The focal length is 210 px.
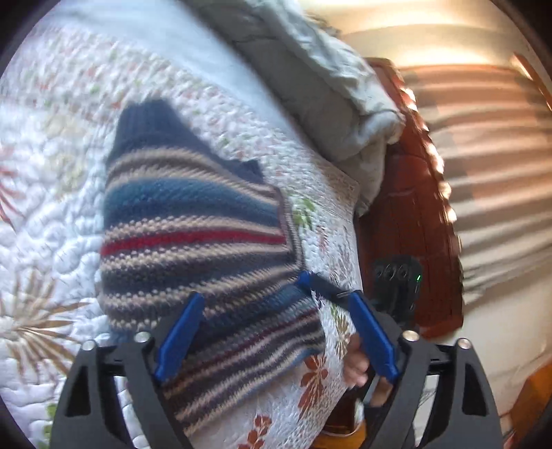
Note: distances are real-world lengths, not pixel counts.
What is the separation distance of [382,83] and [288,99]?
102.8cm

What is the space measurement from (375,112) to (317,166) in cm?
33.7

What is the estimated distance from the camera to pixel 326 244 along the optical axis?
550 millimetres

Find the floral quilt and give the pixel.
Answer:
(52, 207)

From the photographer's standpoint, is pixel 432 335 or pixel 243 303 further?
pixel 432 335

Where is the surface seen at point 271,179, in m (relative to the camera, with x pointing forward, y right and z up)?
(0.371, -0.007, 0.100)

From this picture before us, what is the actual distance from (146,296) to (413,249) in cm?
111.7

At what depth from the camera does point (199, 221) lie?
0.14 metres

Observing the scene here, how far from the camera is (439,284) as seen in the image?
0.84m

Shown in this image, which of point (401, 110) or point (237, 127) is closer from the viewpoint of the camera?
point (237, 127)

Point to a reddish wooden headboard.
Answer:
[407,214]

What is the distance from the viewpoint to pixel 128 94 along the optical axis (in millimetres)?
155

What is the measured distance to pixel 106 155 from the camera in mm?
140

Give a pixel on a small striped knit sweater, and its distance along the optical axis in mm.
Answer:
[193,235], 136 mm

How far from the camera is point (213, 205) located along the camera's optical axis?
156 mm

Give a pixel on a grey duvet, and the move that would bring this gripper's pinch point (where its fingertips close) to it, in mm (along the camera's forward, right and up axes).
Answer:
(311, 86), offset (334, 96, 433)

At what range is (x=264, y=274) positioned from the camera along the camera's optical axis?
196 millimetres

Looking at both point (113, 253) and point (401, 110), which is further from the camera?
point (401, 110)

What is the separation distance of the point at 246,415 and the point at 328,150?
69.4cm

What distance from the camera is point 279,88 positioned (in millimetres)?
470

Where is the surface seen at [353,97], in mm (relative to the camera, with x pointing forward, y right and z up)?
(507, 235, 411)
